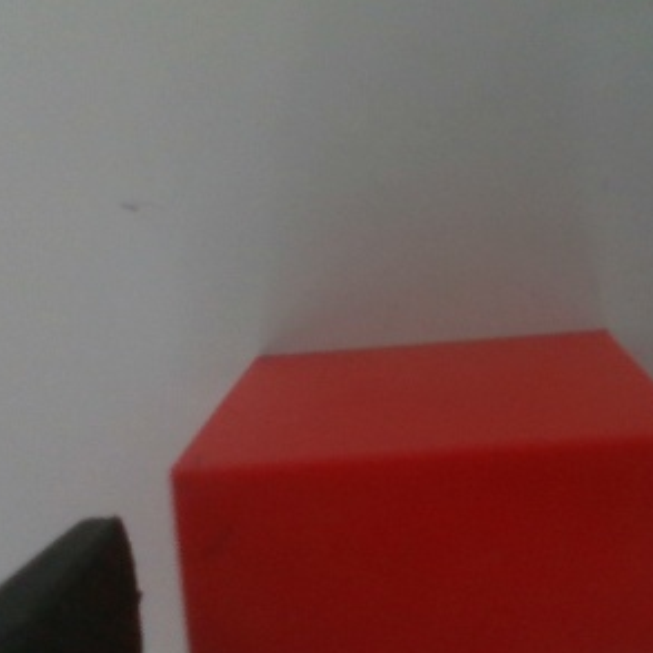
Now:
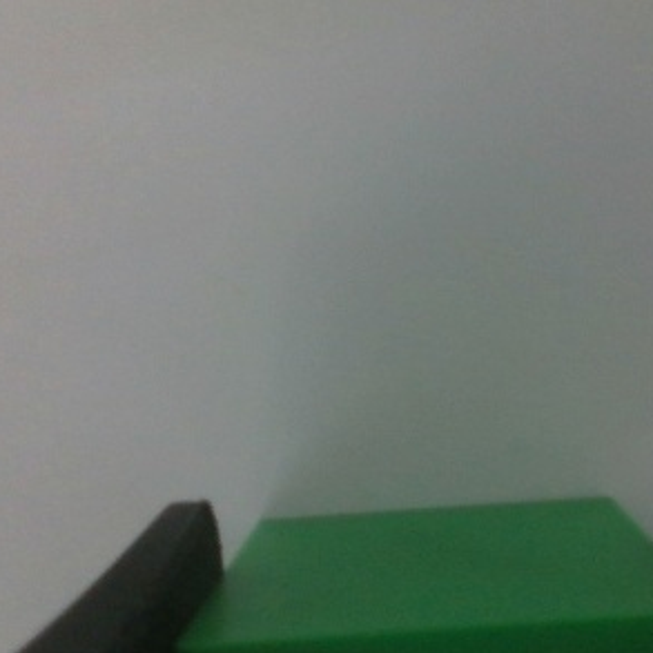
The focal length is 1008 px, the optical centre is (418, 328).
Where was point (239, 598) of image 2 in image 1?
on the gripper
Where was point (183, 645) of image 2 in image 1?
on the gripper
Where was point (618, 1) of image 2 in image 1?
out of view
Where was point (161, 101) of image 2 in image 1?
out of view
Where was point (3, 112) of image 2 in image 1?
out of view
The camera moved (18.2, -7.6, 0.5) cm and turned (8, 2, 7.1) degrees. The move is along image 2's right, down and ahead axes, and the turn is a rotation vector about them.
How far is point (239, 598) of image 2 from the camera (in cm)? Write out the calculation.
Match in image 1: it moves with the camera, so can't triangulate
Estimated depth ≈ 11.1 cm
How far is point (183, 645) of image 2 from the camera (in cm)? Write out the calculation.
Match in image 1: it moves with the camera, so can't triangulate
Estimated depth ≈ 10.1 cm
